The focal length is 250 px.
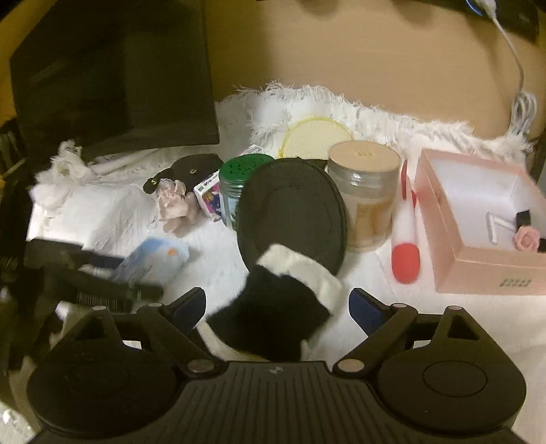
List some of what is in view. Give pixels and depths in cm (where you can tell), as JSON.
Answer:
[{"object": "open pink cardboard box", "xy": [443, 211], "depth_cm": 22.0}, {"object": "clear beige-lidded jar", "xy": [364, 194]}, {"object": "black-and-white fuzzy slipper", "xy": [289, 245], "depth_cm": 23.8}]

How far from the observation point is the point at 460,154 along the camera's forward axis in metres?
0.282

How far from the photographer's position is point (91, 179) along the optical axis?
402 millimetres

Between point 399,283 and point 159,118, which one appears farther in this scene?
point 159,118

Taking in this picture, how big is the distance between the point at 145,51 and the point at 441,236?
45.2cm

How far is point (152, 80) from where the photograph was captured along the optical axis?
11.31 inches

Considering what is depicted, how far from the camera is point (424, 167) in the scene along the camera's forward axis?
0.290 m

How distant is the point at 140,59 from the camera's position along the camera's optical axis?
0.880 feet

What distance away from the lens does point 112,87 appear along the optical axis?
302mm

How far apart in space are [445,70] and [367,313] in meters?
0.400

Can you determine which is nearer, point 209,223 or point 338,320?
point 338,320

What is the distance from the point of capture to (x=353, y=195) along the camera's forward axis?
8.71 inches

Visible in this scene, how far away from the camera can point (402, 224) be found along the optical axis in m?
0.251

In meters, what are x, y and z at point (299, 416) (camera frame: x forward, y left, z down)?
(0.041, -0.004, 0.036)

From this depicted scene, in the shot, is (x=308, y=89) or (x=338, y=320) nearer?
(x=338, y=320)

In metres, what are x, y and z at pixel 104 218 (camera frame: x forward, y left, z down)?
(0.311, 0.256, -0.024)

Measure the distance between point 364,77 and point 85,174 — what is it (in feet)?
1.825

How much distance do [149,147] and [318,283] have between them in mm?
342
